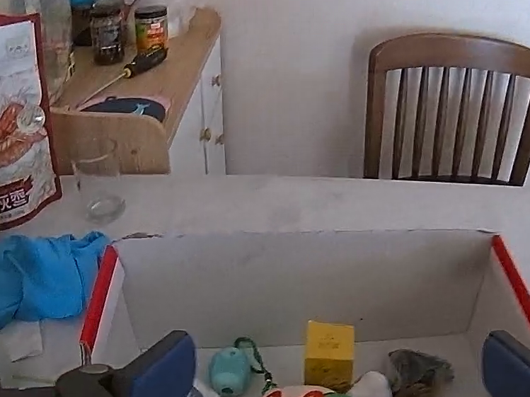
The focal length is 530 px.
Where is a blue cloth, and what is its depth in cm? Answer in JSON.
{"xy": [38, 272], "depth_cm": 40.0}
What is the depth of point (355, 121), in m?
1.290
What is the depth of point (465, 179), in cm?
130.9
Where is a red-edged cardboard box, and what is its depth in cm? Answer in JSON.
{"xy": [307, 286], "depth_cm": 38.3}
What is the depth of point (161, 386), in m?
0.115
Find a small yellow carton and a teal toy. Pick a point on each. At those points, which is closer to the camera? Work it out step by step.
Small yellow carton: at (328, 351), depth ≈ 32.4 cm
Teal toy: at (233, 371), depth ≈ 36.6 cm
Depths: 32.4 < 36.6
Closer to the camera: small yellow carton
